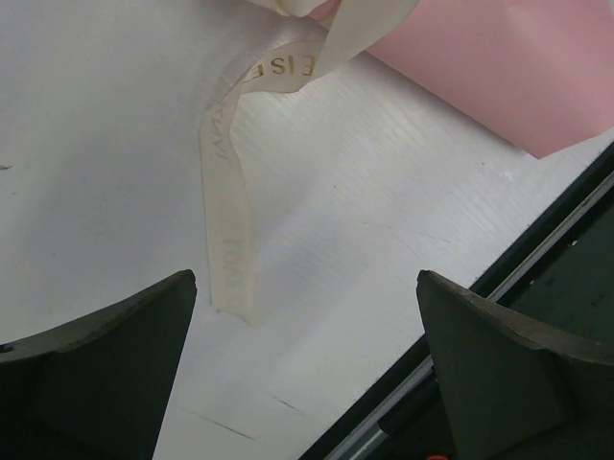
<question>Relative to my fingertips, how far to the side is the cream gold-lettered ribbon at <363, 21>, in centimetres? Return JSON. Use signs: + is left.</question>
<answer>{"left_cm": -2}</answer>
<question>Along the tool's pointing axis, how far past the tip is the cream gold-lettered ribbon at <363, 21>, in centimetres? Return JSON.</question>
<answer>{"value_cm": 7}</answer>
